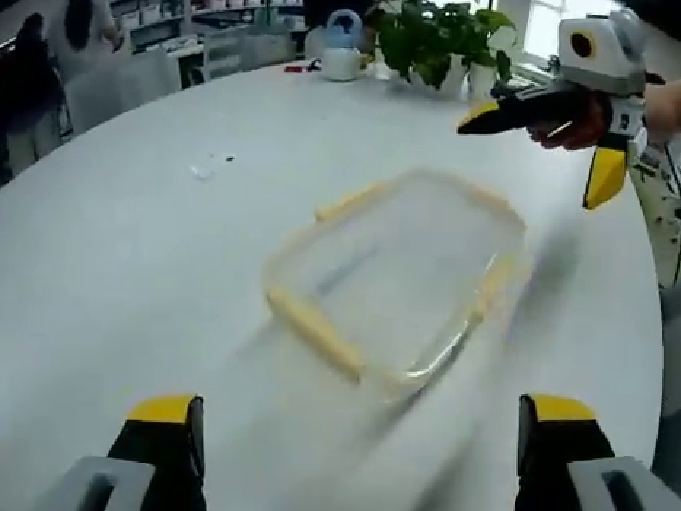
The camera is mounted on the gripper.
Pick the farther one: point column 196, row 428 or point column 381, row 279. Answer in JSON.
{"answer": "point column 381, row 279"}

Point column 397, row 329 from point column 493, row 283, distance? [m] Answer in JSON.
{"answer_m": 0.085}

Nearer to camera: point column 493, row 283, or point column 496, row 149? Answer in JSON.
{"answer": "point column 493, row 283"}

Estimate depth: point column 339, row 190. [m] Answer in JSON.
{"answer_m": 0.347}

